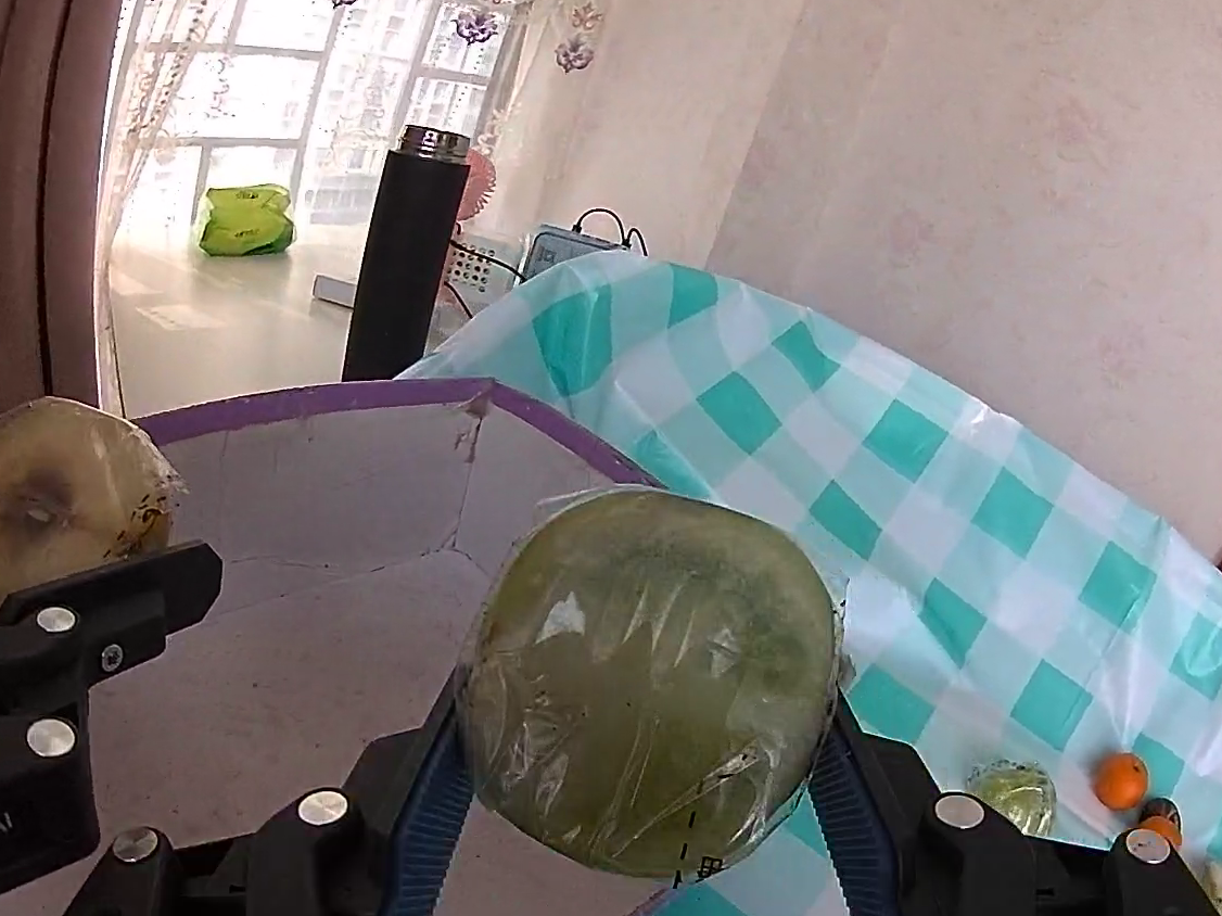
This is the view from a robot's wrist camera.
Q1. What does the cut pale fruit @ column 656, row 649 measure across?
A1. 2.2 in

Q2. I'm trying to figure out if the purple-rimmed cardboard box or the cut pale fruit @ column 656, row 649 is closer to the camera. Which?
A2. the cut pale fruit

